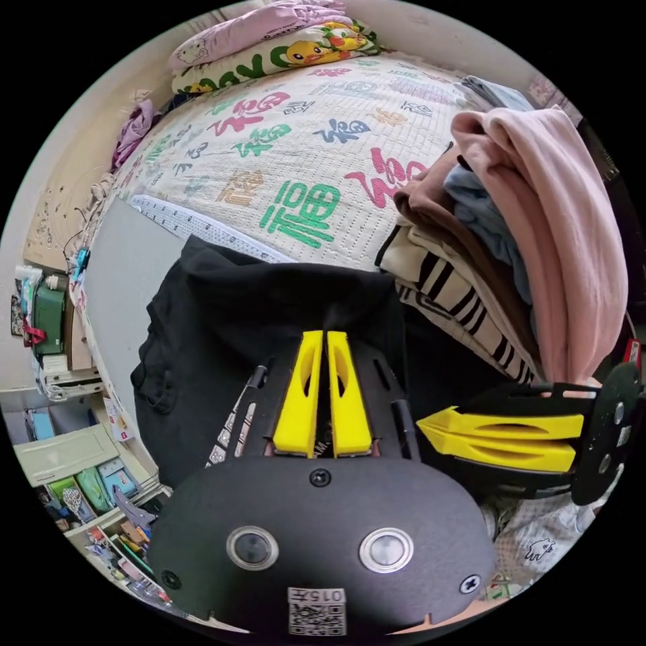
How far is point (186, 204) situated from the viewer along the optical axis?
0.28m

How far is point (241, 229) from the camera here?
0.25m

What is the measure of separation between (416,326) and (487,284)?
0.10m

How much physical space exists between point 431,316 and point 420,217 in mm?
116

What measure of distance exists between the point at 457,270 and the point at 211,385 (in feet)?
1.17

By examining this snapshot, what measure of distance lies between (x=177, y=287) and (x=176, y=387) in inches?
6.55

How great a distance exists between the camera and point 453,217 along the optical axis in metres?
0.14

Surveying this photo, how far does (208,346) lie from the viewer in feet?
0.78

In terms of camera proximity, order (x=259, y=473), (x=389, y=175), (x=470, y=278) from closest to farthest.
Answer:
(x=259, y=473) < (x=470, y=278) < (x=389, y=175)

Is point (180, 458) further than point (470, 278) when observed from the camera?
Yes

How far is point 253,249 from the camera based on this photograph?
246 millimetres

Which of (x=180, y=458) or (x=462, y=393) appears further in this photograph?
(x=180, y=458)

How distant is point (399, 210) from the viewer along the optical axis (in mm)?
178

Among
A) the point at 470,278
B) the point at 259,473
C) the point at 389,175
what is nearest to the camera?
the point at 259,473

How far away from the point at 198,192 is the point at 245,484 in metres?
0.46

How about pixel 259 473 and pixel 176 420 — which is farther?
pixel 176 420

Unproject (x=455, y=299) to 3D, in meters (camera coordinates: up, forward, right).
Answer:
(0.034, 0.191, 0.154)

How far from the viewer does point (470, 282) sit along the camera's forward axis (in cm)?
17.7

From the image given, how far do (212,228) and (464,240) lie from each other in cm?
35.9

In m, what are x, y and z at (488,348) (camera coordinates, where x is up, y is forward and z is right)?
(-0.026, 0.192, 0.212)

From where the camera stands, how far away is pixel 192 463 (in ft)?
0.83

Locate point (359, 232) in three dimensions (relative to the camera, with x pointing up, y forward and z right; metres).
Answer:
(0.123, 0.224, 0.044)

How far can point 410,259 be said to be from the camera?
0.20 meters
